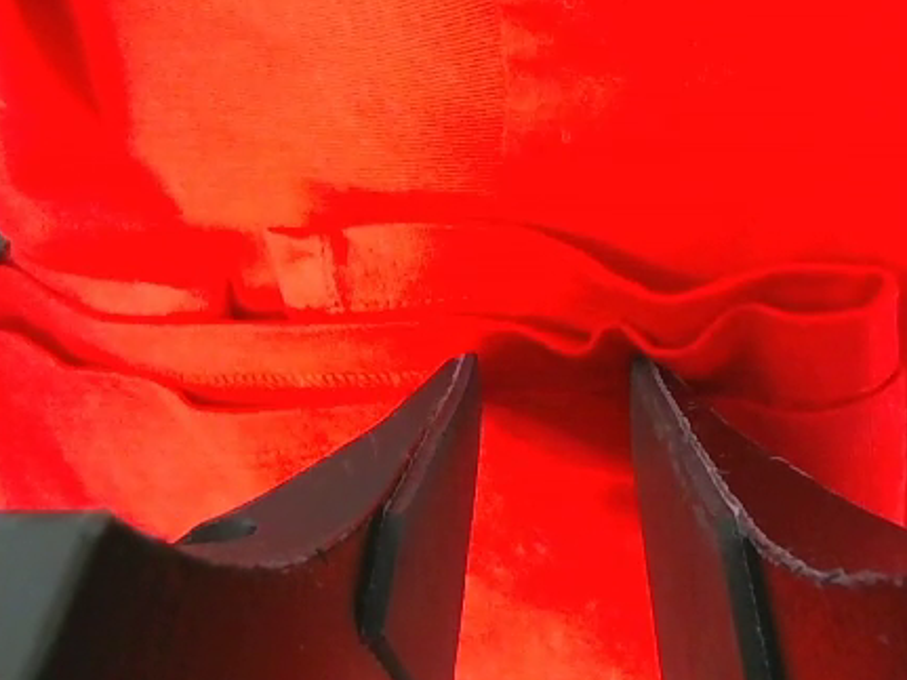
Suppose you drive the end effector forward by 4 centimeters. Would you still come up short of the red cloth located at (x=565, y=76)? Answer yes or no. -> no
